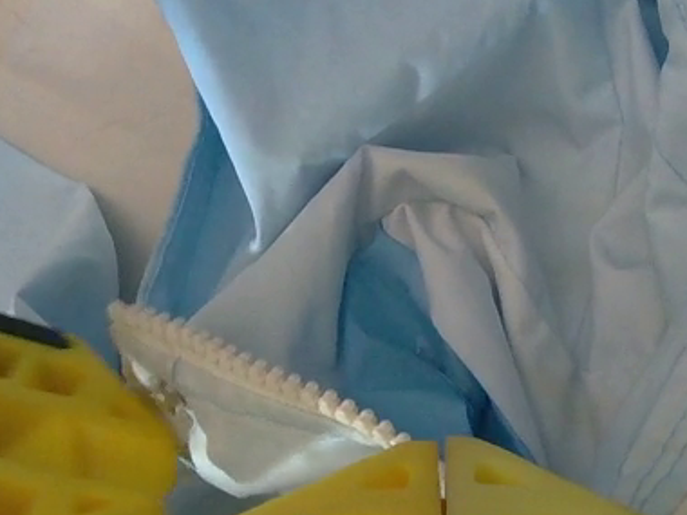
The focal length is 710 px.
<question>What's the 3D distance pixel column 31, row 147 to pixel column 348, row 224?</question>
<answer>about 9.7 inches</answer>
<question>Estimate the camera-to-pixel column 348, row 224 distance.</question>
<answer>about 7.9 inches</answer>
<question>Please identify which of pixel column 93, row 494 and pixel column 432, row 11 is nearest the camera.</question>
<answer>pixel column 93, row 494</answer>
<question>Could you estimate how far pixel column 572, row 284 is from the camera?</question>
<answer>about 7.8 inches</answer>
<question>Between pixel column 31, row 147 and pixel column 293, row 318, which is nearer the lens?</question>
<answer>pixel column 293, row 318</answer>
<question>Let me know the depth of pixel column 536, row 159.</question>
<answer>about 8.4 inches</answer>
